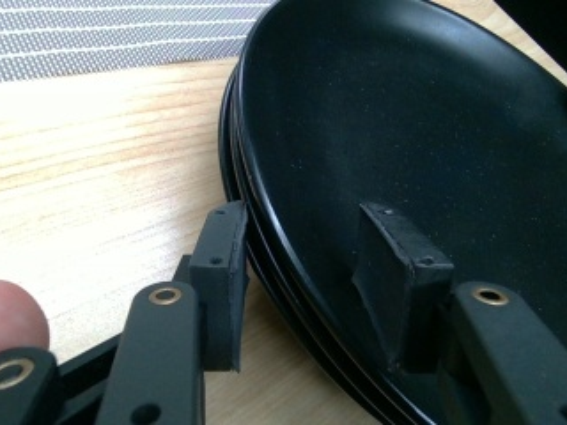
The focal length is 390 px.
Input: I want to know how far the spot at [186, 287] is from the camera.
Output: The spot at [186, 287] sits about 7.0 centimetres away.
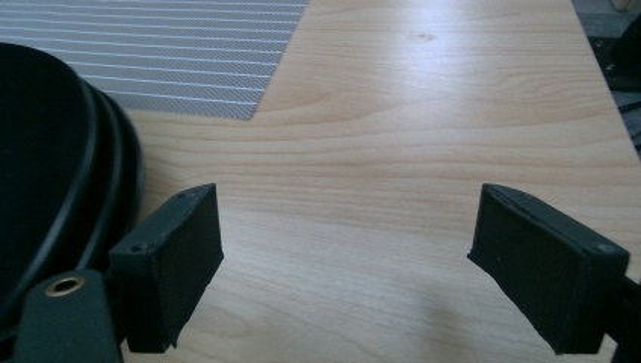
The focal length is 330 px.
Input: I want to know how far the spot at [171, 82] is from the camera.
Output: The spot at [171, 82] sits about 21.0 centimetres away.
